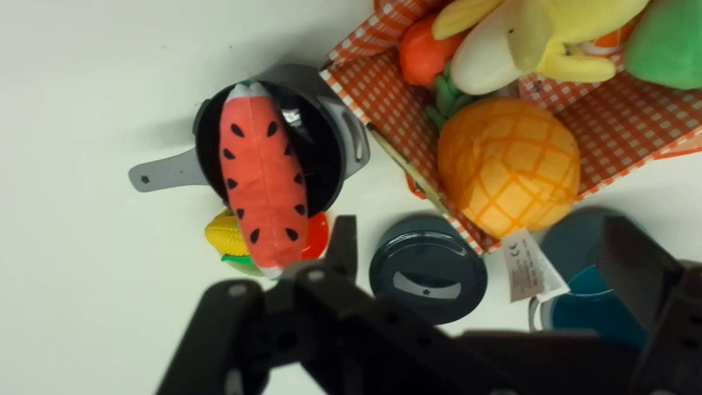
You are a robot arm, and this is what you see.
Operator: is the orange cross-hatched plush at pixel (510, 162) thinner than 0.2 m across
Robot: Yep.
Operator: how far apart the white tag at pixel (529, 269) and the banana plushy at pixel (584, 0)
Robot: 0.154 m.
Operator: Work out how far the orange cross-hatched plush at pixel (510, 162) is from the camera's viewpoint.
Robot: 0.261 m.
